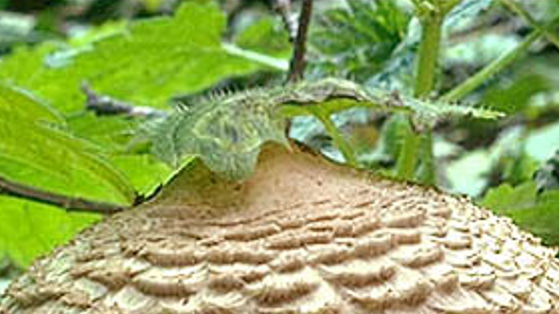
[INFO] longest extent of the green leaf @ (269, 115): 57 millimeters
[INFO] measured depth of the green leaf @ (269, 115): 337 millimeters
